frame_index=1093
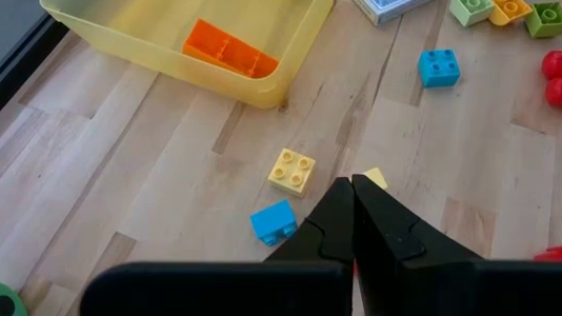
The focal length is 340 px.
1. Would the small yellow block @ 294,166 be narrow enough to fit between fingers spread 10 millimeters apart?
no
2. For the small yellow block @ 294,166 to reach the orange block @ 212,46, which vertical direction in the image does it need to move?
up
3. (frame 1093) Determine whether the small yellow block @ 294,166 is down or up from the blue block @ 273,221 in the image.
up
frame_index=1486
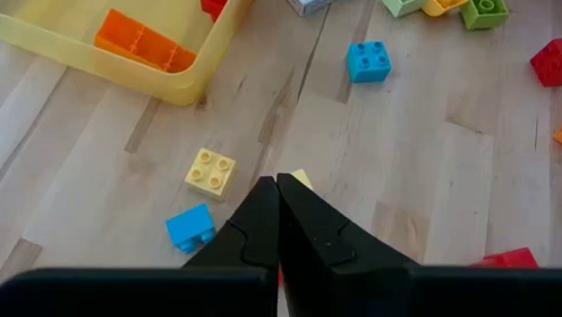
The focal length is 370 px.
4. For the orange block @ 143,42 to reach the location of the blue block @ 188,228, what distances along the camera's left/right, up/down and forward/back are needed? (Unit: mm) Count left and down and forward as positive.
-47, 146, -53
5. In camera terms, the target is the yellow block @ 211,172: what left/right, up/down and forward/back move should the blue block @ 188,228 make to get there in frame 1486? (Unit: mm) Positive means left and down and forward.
-14, -37, 31
